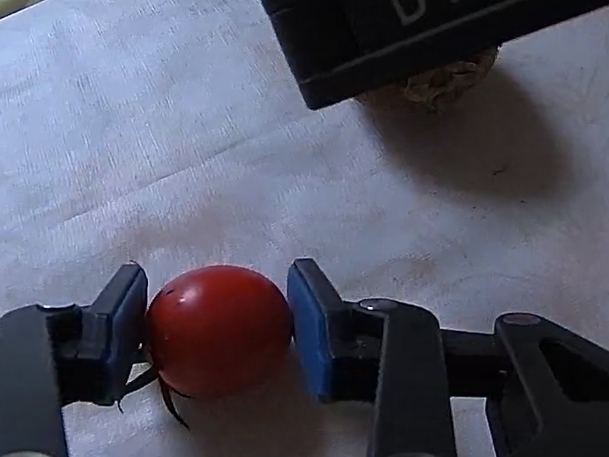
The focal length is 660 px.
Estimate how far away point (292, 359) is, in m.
0.155
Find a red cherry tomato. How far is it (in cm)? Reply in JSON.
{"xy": [216, 325], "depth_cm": 13.1}
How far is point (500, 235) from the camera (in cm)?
16.6
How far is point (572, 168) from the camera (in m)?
0.175
